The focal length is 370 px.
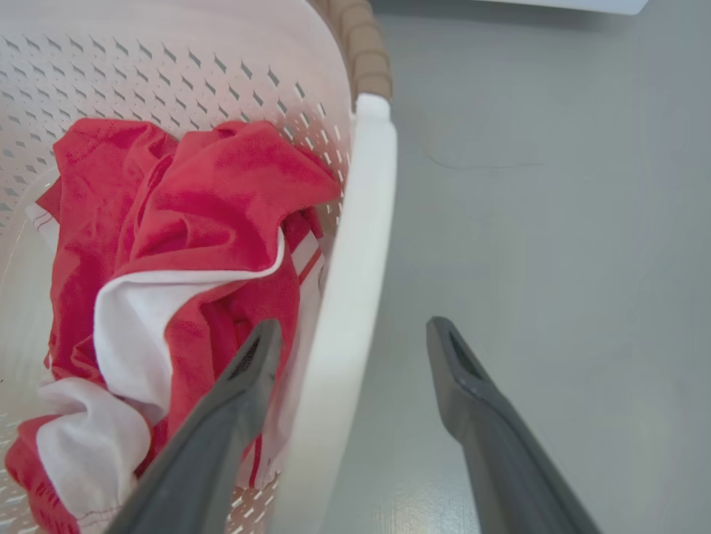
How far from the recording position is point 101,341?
0.134 metres

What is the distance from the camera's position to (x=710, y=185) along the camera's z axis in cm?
23.9

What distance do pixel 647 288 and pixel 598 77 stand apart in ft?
0.488

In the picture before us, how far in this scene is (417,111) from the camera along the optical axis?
265 mm

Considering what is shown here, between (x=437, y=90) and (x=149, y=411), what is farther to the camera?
(x=437, y=90)

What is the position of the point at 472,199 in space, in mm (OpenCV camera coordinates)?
(81, -46, 254)

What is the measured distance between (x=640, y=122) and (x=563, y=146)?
0.055 m

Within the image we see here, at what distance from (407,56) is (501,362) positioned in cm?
22.5

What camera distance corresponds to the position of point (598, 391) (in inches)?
8.96

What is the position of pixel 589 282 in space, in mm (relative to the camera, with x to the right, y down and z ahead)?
(152, 10, 239)

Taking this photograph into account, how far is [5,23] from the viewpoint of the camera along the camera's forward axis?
15.5cm

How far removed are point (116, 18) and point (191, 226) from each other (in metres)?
0.101

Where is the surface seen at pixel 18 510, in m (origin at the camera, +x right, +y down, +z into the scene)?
(-0.176, 0.128, 0.177)

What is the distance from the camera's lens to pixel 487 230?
0.251m

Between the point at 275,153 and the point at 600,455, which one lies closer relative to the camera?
the point at 275,153

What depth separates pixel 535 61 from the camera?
0.257m

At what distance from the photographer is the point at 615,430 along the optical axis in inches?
8.79

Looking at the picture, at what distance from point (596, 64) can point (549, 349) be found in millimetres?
199

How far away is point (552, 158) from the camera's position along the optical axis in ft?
0.829

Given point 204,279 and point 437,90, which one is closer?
point 204,279

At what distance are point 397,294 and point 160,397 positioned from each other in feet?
0.493
